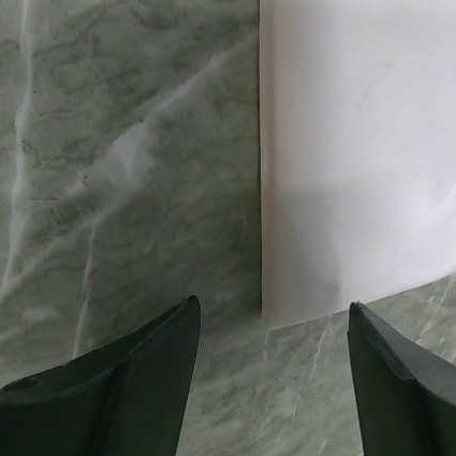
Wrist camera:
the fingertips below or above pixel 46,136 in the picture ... below
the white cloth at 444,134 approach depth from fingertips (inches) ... 2.6
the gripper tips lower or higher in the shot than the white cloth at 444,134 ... lower
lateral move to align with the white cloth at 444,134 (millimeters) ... 68 to the right
